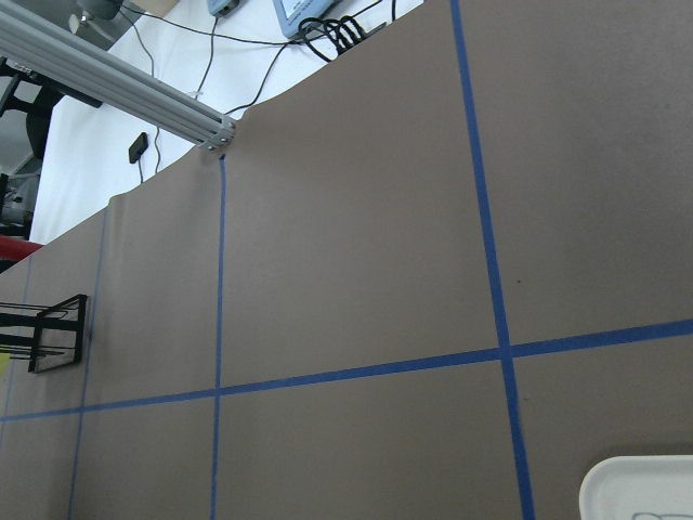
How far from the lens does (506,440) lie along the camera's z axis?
1.314 feet

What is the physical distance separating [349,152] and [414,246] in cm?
16.0

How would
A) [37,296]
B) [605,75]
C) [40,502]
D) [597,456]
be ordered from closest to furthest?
[597,456] → [605,75] → [40,502] → [37,296]

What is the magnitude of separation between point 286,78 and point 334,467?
0.667 metres

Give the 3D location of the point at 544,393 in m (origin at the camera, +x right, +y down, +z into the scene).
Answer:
(0.154, 0.106, 0.390)

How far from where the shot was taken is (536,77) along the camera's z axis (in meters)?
0.456

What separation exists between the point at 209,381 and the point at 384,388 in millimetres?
288

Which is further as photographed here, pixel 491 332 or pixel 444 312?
pixel 444 312

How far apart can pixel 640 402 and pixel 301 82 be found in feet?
1.798

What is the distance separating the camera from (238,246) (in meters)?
0.694

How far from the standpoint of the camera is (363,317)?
0.523 meters

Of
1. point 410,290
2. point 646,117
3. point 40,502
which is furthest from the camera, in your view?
point 40,502

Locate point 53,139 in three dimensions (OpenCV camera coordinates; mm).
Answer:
(-998, -405, 1695)

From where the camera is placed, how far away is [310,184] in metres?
0.625

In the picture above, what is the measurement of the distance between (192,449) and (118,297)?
14.13 inches

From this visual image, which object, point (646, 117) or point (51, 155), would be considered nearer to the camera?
point (646, 117)

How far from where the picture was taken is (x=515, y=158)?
1.480ft

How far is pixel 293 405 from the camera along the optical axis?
558 mm

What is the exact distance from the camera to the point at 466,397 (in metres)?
0.430

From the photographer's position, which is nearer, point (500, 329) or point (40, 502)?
point (500, 329)

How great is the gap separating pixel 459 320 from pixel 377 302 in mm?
96

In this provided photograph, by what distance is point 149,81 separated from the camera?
2.169 ft

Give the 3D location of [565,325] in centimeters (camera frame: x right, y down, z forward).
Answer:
(17.1, 5.3, 39.1)
